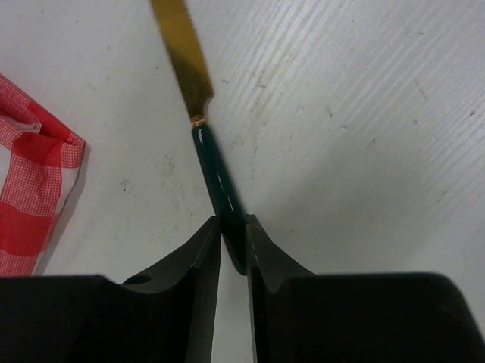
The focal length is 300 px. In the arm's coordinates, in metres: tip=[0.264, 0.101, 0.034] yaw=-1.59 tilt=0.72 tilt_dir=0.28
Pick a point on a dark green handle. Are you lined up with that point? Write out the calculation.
Dark green handle: pixel (228, 208)
Going straight down, the gripper lands at: (235, 219)
Error right in the picture ≈ -0.004 m
Error up in the picture ≈ 0.006 m
Picture right, in the arm's axes = (cos(yaw), sin(yaw)) = (cos(-1.59), sin(-1.59)) = (-0.019, -1.000)
Picture up, in the arm's axes = (-sin(yaw), cos(yaw)) = (1.000, -0.019)
Move = error right · picture right + error up · picture up = -0.004 · (-0.019, -1.000) + 0.006 · (1.000, -0.019) = (0.006, 0.004) m
New position = tip + move = (0.264, 0.101) + (0.006, 0.004) = (0.270, 0.105) m
Length of the move = √(0.006² + 0.004²) = 0.007 m
Lined up (within 0.02 m)? 0.007 < 0.02, so yes
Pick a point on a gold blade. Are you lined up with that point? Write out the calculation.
Gold blade: pixel (172, 17)
Going straight down, the gripper lands at: (235, 219)
Error right in the picture ≈ -0.030 m
Error up in the picture ≈ 0.099 m
Picture right, in the arm's axes = (cos(yaw), sin(yaw)) = (cos(-1.59), sin(-1.59)) = (-0.019, -1.000)
Picture up, in the arm's axes = (-sin(yaw), cos(yaw)) = (1.000, -0.019)
Move = error right · picture right + error up · picture up = -0.030 · (-0.019, -1.000) + 0.099 · (1.000, -0.019) = (0.100, 0.028) m
New position = tip + move = (0.264, 0.101) + (0.100, 0.028) = (0.364, 0.129) m
Length of the move = √(0.100² + 0.028²) = 0.104 m
Lined up (within 0.02 m)? 0.104 ≥ 0.02, so no
